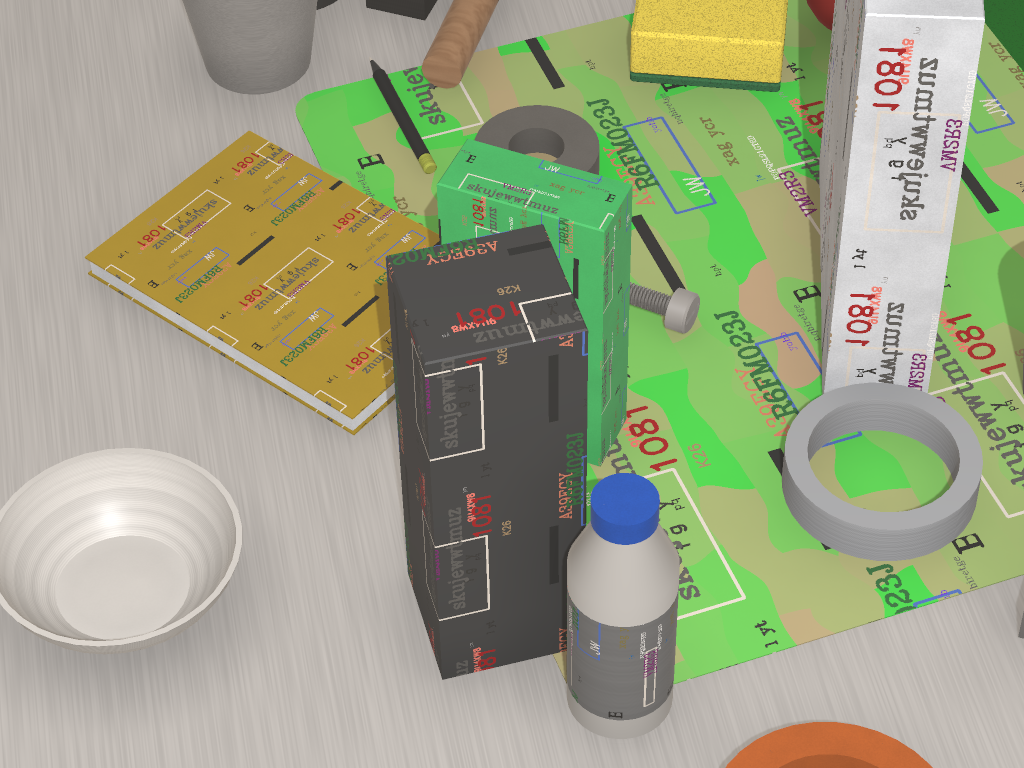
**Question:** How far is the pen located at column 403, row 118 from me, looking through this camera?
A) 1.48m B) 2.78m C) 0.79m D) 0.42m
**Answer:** A

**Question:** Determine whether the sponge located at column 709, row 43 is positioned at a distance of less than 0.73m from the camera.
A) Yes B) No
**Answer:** B

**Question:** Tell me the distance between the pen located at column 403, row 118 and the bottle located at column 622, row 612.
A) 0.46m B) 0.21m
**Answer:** A

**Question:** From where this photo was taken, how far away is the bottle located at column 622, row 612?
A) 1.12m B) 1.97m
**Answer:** A

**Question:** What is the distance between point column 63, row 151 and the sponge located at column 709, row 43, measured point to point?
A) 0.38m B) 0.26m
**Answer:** A

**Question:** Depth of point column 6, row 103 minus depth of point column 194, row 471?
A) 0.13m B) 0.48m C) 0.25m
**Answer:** C

